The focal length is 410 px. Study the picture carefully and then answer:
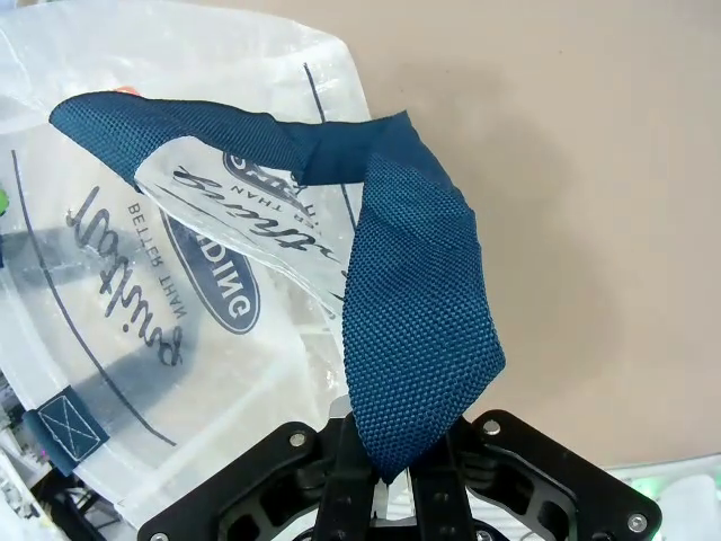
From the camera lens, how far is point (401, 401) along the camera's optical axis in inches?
3.79

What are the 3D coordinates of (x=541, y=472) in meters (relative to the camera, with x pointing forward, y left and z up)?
(0.081, -0.042, -0.046)

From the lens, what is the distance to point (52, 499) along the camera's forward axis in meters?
1.086

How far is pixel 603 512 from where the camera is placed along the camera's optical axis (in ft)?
0.213

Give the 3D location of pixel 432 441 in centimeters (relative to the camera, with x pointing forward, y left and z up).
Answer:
(9.5, -1.8, -4.1)

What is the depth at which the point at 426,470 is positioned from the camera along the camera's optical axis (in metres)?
0.086

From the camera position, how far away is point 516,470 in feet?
0.286

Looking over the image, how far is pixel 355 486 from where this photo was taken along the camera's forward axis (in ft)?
0.268

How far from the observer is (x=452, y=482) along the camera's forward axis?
8.1 centimetres

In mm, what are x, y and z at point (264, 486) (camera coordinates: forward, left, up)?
(86, 23, -49)

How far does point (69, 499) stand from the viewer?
3.894ft

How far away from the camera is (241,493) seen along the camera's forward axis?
3.21 inches

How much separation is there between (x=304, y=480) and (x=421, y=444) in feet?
0.104
